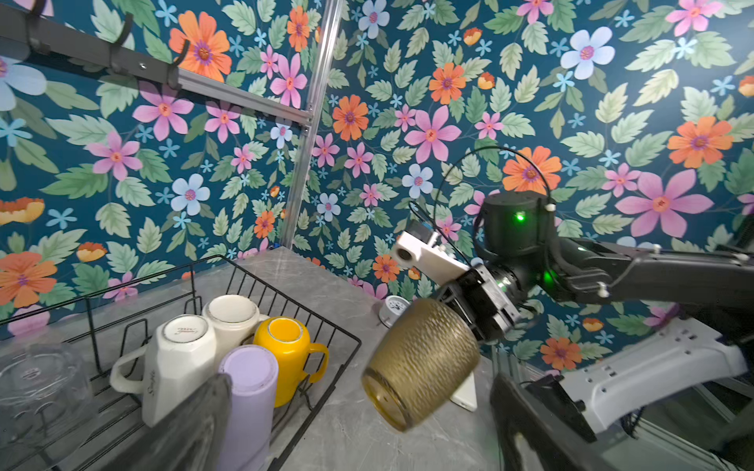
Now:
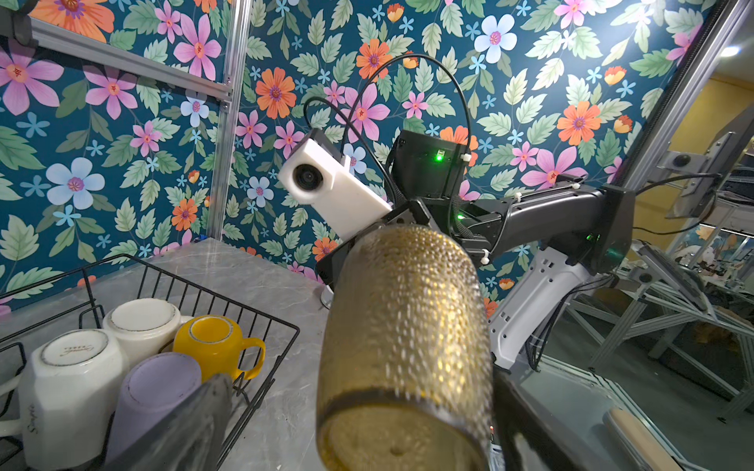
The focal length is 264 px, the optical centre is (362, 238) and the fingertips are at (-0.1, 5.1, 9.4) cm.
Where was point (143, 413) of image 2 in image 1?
[235, 395]
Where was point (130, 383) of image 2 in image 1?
[225, 366]
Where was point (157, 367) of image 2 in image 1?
[244, 356]
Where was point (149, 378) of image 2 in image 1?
[238, 365]
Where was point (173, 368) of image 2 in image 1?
[257, 359]
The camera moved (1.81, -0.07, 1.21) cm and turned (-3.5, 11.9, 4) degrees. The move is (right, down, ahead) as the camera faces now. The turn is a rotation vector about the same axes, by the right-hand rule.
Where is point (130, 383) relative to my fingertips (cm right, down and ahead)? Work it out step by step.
Same point in image 1: (225, 366)
Lens distortion: small
Corrected for the turn = (225, 366) rotated by (3.5, -11.9, -4) degrees = (162, 375)
Parallax in x = 162 - 130 = 32 px
Pixels from centre = 162 - 362 = -200 px
Depth = (focal length * move right - pixels from centre * move ahead) / parallax = (264 * 1.81 - (-200) * 1.21) / 32 = (477.84 - (-242)) / 32 = 719.84 / 32 = 22.5 cm
Right of the camera ~ -19.8 cm
Down from the camera ~ 11.6 cm
From the fingertips = (right, down, depth) - fingertips = (-19.8, 11.6, 22.5) - (-0.1, 5.1, 9.4) = (-19.7, 6.5, 13.1) cm
If I closed now, would that point be between the fingertips? no
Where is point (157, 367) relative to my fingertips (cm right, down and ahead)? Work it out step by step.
Same point in image 1: (244, 356)
Lens distortion: small
Corrected for the turn = (244, 356) rotated by (3.5, -11.9, -4) degrees = (184, 361)
Parallax in x = 184 - 157 = 27 px
Pixels from centre = 184 - 362 = -178 px
Depth = (focal length * move right - pixels from centre * move ahead) / parallax = (264 * 1.81 - (-178) * 1.21) / 27 = (477.84 - (-215.38)) / 27 = 693.22 / 27 = 25.7 cm
Right of the camera ~ -20.0 cm
Down from the camera ~ 11.8 cm
From the fingertips = (right, down, depth) - fingertips = (-20.0, 11.8, 25.7) - (-0.1, 5.1, 9.4) = (-19.9, 6.7, 16.3) cm
If I closed now, would that point be between the fingertips? no
